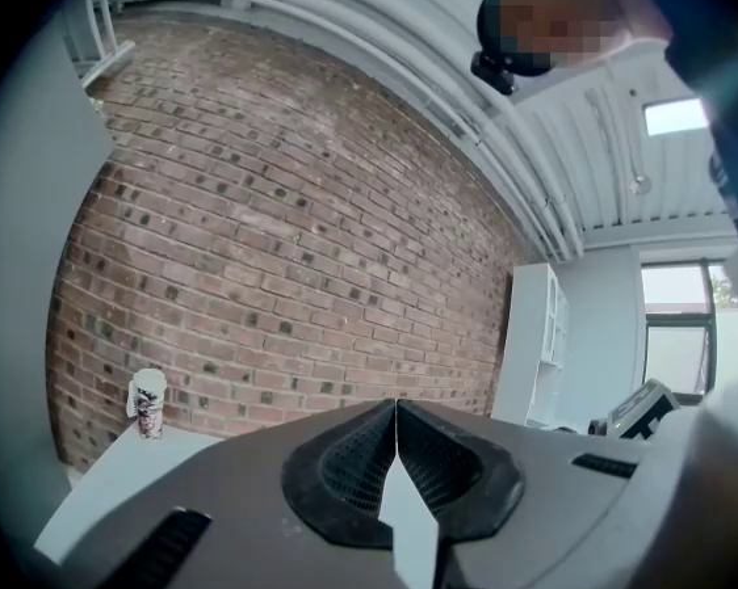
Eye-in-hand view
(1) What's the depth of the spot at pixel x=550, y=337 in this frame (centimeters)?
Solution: About 100.8 centimetres.
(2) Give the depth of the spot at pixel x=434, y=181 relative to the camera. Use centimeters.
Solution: 94.9 centimetres, roughly.
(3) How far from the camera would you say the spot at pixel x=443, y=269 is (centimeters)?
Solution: The camera is 93.5 centimetres from the spot at pixel x=443, y=269.
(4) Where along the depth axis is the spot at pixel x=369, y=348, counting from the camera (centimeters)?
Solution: Maybe 72.6 centimetres.
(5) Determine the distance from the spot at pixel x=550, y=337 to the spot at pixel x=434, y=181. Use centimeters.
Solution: Roughly 127.1 centimetres.
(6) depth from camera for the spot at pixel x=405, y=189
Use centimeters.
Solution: Somewhere near 84.9 centimetres.
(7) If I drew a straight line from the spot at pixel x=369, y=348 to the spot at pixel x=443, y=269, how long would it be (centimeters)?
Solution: 53.4 centimetres or so.
